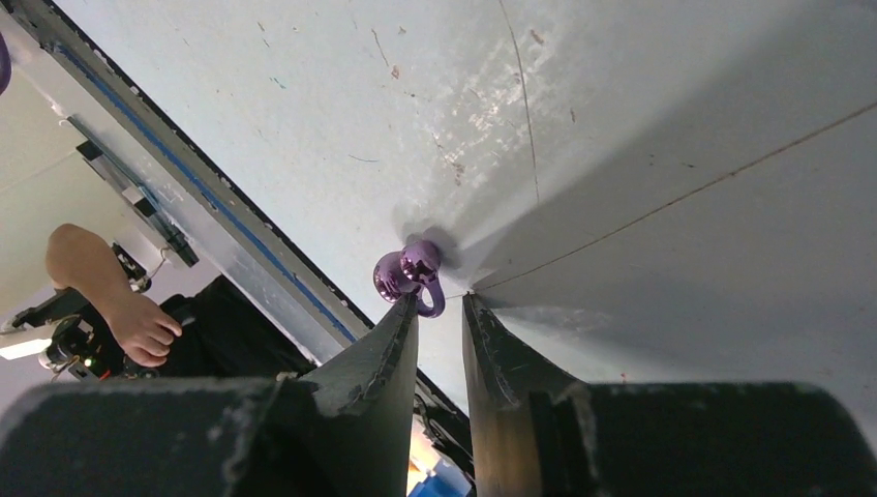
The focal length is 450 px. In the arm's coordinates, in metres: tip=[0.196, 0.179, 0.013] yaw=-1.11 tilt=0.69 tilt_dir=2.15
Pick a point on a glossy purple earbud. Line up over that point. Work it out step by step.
Glossy purple earbud: at (406, 269)
Going straight down, the gripper lands at: (441, 300)
Error right in the picture ≈ -0.012 m
Error up in the picture ≈ 0.009 m
Picture right, in the arm's axes = (cos(yaw), sin(yaw)) = (cos(-1.11), sin(-1.11)) = (0.445, -0.896)
Picture up, in the arm's axes = (-sin(yaw), cos(yaw)) = (0.896, 0.445)
Move = error right × picture right + error up × picture up = -0.012 × (0.445, -0.896) + 0.009 × (0.896, 0.445) = (0.003, 0.015) m
Target = tip + move = (0.196, 0.179) + (0.003, 0.015) = (0.199, 0.194) m
Length of the move = √(0.003² + 0.015²) = 0.015 m
Lined up before moving (within 0.02 m)? 0.015 < 0.02, so yes
